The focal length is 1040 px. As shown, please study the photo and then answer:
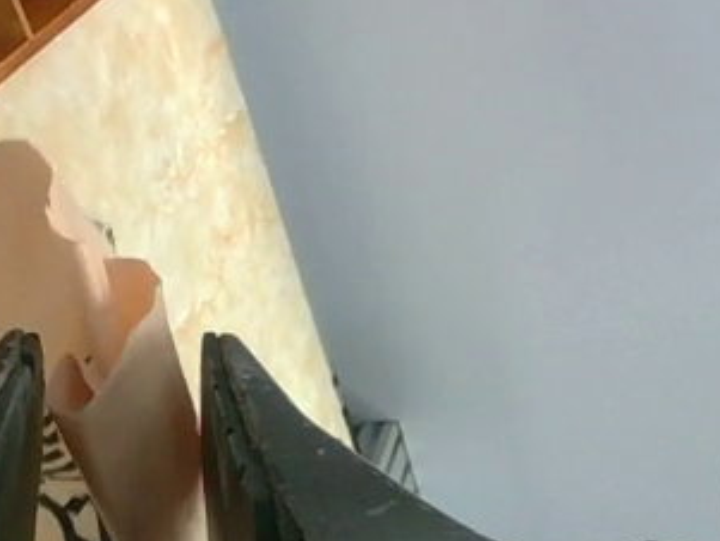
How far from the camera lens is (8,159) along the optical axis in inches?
6.14

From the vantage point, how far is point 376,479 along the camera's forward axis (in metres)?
0.096

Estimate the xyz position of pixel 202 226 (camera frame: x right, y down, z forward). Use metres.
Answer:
(-0.094, -0.026, 0.603)

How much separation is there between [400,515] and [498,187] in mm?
676

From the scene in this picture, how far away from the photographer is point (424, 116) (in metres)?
0.733

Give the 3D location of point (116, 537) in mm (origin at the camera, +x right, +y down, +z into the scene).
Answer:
(-34, 37, 140)

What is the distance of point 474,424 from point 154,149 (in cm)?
42.3

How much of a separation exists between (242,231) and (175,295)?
0.326 ft

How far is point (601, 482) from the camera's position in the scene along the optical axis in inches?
34.62

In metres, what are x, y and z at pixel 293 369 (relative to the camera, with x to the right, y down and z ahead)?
(-0.048, 0.067, 0.710)

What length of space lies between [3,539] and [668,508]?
839 mm

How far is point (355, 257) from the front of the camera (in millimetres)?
811

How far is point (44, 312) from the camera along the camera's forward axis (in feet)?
0.508

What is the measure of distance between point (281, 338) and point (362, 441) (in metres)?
0.207

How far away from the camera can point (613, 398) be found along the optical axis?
2.727 ft

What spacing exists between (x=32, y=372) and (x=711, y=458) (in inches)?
30.88

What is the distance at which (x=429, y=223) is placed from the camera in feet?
2.563

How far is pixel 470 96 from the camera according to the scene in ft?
2.361
